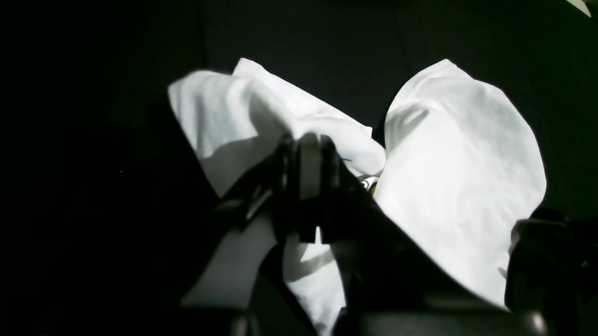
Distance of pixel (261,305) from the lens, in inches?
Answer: 8.2 in.
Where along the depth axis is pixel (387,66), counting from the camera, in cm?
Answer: 32.6 cm.
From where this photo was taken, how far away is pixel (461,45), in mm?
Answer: 383 mm.
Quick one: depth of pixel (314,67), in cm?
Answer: 29.4 cm.
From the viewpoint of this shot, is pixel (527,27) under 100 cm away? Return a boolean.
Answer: True
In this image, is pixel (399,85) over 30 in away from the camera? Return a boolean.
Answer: False
